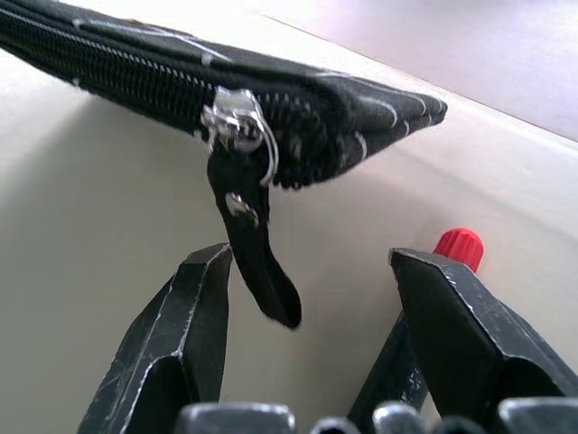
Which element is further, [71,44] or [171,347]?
[71,44]

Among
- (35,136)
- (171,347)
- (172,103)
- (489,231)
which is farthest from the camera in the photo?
(35,136)

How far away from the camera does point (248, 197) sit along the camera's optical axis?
0.072 meters

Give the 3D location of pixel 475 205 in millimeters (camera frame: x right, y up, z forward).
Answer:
(81, 5, 151)

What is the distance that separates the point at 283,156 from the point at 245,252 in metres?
0.022

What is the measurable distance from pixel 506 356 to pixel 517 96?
0.175 meters

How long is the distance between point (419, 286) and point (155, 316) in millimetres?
58

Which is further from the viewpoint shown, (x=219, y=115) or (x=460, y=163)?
(x=460, y=163)

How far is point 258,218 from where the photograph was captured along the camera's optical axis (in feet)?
0.240

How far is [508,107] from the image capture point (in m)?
0.181

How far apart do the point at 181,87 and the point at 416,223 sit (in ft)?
0.344

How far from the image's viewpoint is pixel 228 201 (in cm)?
7.4

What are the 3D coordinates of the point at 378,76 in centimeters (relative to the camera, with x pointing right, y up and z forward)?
(5.3, 7.9, 20.1)

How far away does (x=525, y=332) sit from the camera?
0.061m

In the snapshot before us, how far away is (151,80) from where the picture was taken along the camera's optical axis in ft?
0.287

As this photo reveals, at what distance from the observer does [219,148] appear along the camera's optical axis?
2.77 inches

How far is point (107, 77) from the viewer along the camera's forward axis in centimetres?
9.0

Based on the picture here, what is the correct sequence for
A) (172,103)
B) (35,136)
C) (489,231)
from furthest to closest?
(35,136) → (489,231) → (172,103)

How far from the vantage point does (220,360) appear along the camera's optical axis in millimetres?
75

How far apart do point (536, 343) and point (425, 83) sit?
169 mm

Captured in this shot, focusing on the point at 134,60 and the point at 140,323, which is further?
the point at 134,60

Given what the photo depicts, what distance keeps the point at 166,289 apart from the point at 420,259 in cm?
5.7

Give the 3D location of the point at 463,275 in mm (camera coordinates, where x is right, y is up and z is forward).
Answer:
(37, -12, 74)
